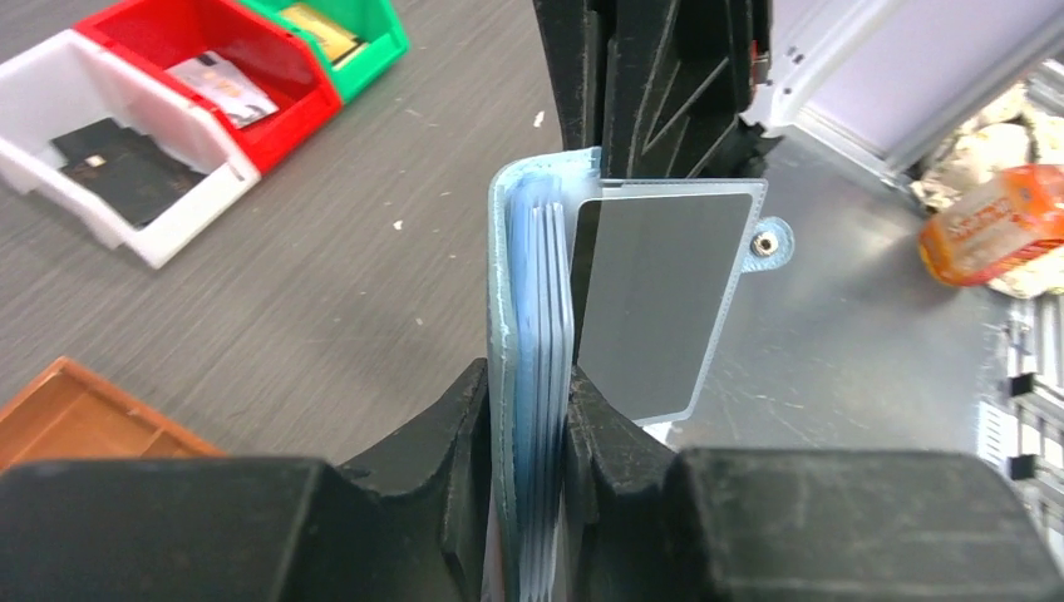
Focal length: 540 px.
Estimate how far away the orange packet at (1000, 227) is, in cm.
64.0
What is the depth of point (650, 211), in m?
0.148
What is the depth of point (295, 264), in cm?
49.1
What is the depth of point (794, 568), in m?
0.031
